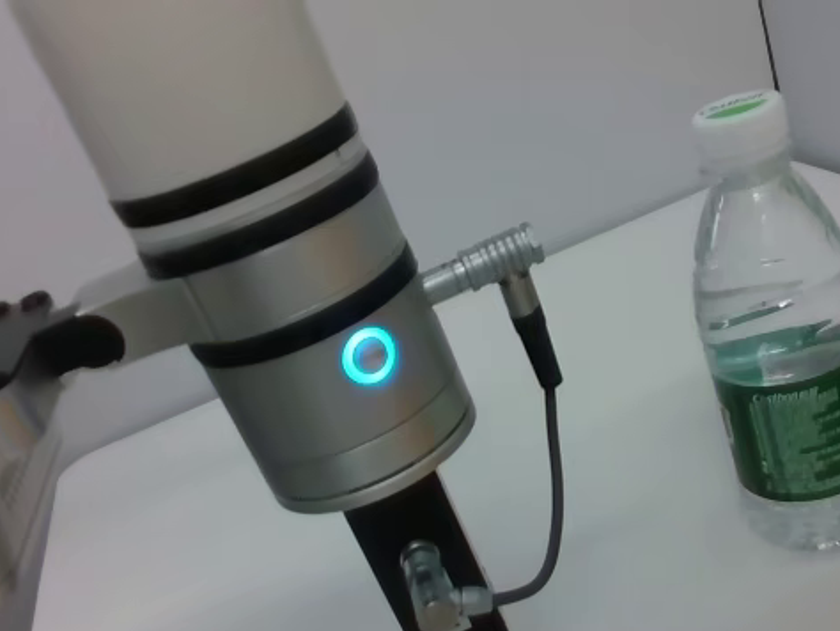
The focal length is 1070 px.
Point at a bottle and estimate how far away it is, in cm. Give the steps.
Position in the image: (780, 318)
Edge pixels: (737, 95), (827, 549)
Span in pixels = sqrt((827 - 737)**2 + (549 - 95)**2) = 463 px
Actual span ~ 17.8 cm
Depth = focal length * actual span / span in pixels = 1070 * 17.8 / 463 = 41.1 cm
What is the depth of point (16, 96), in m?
0.680
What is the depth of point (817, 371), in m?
0.391
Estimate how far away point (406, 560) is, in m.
0.286
